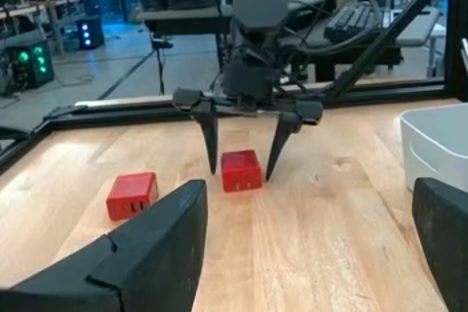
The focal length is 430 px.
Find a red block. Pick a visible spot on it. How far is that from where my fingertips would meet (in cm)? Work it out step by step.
Where the fingertips would meet: pixel (308, 193), depth ≈ 11.0 cm
Red block: pixel (240, 164), depth ≈ 51.7 cm
Ahead = object depth − fingertip depth = 51.7 − 11.0 = 40.7 cm
Right of the fingertips ≈ -4.4 cm
Down from the fingertips ≈ 3.7 cm
Distance = √(ahead² + right² + down²) = √(40.7² + (-4.4)² + 3.7²) = 41.1 cm
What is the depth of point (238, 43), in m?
0.492
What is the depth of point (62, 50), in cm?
526.9
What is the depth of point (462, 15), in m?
0.727
